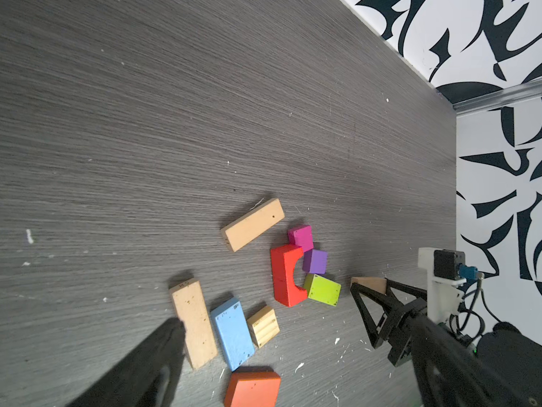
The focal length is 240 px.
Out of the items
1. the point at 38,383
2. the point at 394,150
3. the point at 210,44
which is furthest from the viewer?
the point at 394,150

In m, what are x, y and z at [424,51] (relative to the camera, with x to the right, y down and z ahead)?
(0.363, -0.335, 0.521)

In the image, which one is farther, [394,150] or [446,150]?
[446,150]

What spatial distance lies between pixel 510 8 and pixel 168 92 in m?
0.626

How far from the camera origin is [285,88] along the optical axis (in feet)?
1.054

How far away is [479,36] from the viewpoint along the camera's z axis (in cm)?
46.6

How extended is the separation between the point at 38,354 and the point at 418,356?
9.90 inches

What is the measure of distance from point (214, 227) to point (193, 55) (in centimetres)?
16.9

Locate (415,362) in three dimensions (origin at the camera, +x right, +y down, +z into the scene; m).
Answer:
(0.055, 0.056, 0.088)

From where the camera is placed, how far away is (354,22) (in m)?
0.407

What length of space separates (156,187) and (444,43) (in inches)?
25.43

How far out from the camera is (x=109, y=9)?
0.217 metres

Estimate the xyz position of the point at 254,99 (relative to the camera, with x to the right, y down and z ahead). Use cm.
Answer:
(-1.8, -11.9, 29.5)

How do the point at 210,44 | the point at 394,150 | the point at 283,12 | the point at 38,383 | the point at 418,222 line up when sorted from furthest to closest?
the point at 418,222
the point at 394,150
the point at 283,12
the point at 210,44
the point at 38,383

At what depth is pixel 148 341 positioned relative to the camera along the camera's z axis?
0.083 meters

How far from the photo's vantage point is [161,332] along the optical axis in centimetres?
8.8

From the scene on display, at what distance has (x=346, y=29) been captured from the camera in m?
0.396

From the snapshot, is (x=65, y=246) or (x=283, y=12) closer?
(x=65, y=246)

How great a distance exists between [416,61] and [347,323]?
1.929 ft

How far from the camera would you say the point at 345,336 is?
0.383 meters

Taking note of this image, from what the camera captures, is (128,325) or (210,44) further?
(210,44)

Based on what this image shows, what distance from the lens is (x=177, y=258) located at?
24.8 centimetres

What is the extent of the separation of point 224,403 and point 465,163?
85.4 cm
